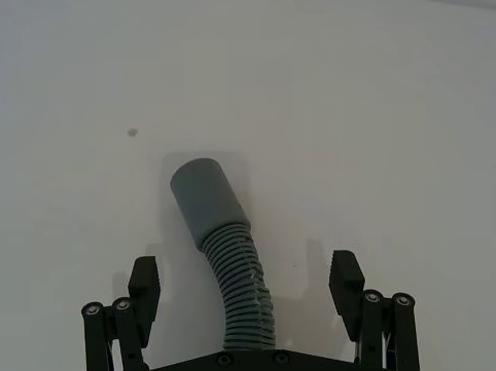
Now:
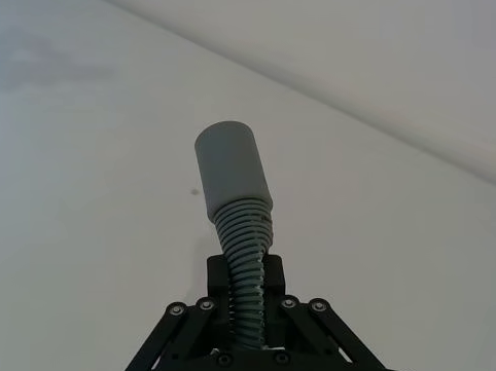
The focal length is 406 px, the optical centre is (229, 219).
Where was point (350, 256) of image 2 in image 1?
[335, 152]
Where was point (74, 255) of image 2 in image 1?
[6, 266]
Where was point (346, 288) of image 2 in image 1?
[343, 192]
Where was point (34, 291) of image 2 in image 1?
out of view
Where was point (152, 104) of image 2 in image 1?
[33, 42]
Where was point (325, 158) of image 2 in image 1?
[267, 43]
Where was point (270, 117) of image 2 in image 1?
[184, 13]
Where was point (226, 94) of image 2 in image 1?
[121, 0]
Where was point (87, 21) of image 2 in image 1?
out of view
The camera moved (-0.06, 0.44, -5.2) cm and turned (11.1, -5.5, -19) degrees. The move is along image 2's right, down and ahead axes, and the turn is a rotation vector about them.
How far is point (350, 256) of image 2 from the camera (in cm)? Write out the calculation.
Match in image 1: (335, 152)
Lens distortion: small
Without the rotation = (335, 152) rotated by (-11.1, 5.5, 19) degrees = (380, 275)
Parallax in x = 380 - 350 = 30 px
Pixels from centre = 380 - 229 = 151 px
Depth = (focal length · move right - pixels from centre · move ahead) / parallax = (406 · (-0.06) - 151 · (-5.2)) / 30 = (-24.36 - (-785.2)) / 30 = 760.84 / 30 = 25.4 cm
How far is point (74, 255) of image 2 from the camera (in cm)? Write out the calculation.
Match in image 1: (6, 266)
Lens distortion: small
Without the rotation = (6, 266) rotated by (-11.1, 5.5, 19) degrees = (34, 274)
Parallax in x = 34 - 74 = -40 px
Pixels from centre = 34 - 229 = -195 px
Depth = (focal length · move right - pixels from centre · move ahead) / parallax = (406 · (-0.06) - (-195) · (-5.2)) / (-40) = (-24.36 - 1014) / (-40) = -1038.36 / (-40) = 26.0 cm
